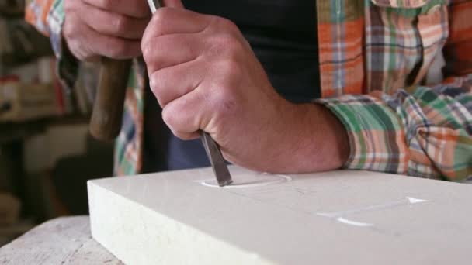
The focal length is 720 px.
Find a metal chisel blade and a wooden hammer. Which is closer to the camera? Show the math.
Metal chisel blade: at (216, 160), depth ≈ 56.1 cm
Wooden hammer: at (109, 98), depth ≈ 72.7 cm
Comparison: 56.1 < 72.7
Closer to the camera: metal chisel blade
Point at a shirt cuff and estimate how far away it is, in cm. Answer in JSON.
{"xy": [370, 133], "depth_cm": 61.8}
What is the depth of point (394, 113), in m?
0.630
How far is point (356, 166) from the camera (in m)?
0.613
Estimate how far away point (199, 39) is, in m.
0.551
